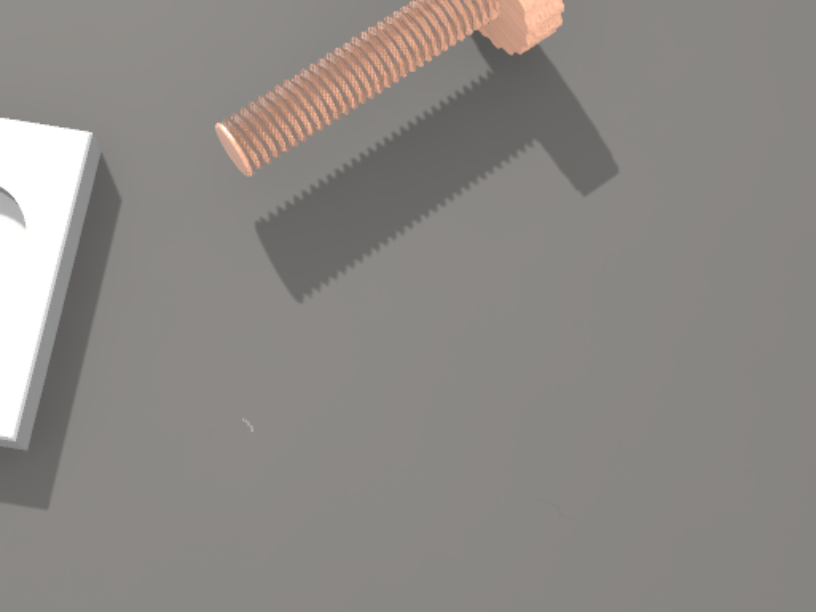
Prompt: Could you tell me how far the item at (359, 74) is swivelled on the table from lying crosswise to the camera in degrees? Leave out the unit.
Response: 36

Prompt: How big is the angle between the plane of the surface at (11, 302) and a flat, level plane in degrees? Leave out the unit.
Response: 0

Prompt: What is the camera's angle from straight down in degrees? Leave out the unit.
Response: 17

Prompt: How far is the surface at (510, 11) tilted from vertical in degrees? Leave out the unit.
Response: 0

